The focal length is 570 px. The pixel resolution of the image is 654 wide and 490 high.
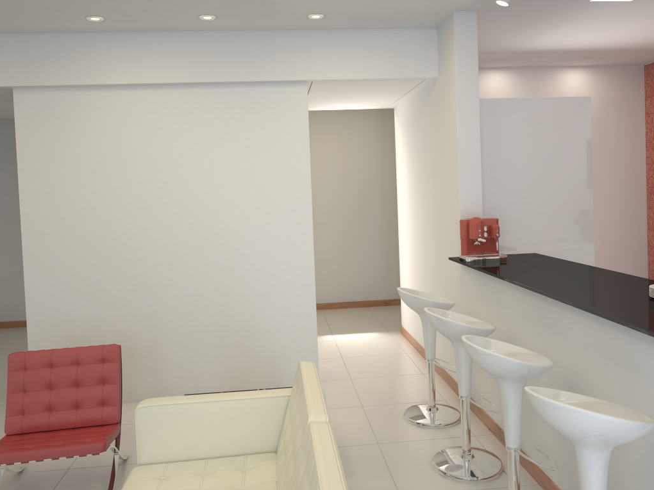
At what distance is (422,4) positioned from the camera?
4.25 metres

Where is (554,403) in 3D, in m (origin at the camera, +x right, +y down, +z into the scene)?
(0.80, 0.56, 2.04)

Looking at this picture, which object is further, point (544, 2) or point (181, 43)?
point (181, 43)

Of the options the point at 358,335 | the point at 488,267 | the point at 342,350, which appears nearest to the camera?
the point at 488,267

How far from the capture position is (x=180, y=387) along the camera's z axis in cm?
509

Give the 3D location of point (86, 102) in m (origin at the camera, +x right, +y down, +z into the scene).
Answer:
(-2.06, -1.22, 4.79)

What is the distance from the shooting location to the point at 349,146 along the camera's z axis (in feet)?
27.8

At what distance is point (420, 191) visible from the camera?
5790 mm

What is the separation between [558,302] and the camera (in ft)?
10.1

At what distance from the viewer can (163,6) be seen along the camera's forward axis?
13.4ft

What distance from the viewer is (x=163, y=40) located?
4717 mm

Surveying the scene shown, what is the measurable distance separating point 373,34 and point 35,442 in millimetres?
3967

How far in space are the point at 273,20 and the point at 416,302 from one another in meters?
2.52

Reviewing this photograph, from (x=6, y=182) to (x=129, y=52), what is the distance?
449cm

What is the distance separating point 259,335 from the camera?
5.11 m

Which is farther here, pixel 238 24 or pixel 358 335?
pixel 358 335

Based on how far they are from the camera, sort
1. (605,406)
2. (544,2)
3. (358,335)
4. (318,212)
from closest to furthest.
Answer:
(605,406) → (544,2) → (358,335) → (318,212)

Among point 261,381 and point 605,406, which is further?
point 261,381

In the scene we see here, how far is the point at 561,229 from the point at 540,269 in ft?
4.17

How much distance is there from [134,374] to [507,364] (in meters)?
3.49

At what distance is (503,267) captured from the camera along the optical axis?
13.0 ft

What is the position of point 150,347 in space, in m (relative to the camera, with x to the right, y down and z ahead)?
(-1.54, 0.90, 5.03)

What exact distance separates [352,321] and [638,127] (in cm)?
439
